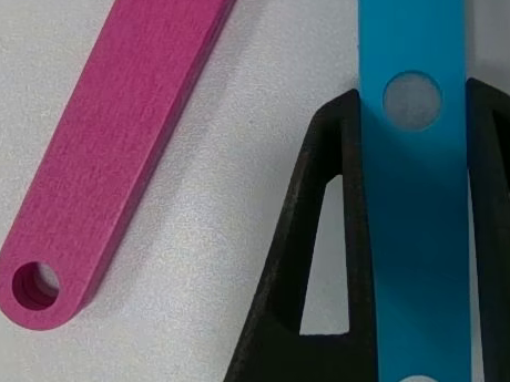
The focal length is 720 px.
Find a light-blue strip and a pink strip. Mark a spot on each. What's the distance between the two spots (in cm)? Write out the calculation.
Light-blue strip: at (412, 13), depth: about 12.4 cm
Pink strip: at (174, 24), depth: about 12.9 cm
Difference in the image plane: about 4.2 cm
Depth difference = 12.9 - 12.4 = 0.5 cm
Distance = sqrt(difference in the image plane^2 + depth difference^2) = sqrt(4.2^2 + 0.5^2) = 4.2 cm
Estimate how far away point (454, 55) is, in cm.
12.4
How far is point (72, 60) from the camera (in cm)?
13.7
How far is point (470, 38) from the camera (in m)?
0.132
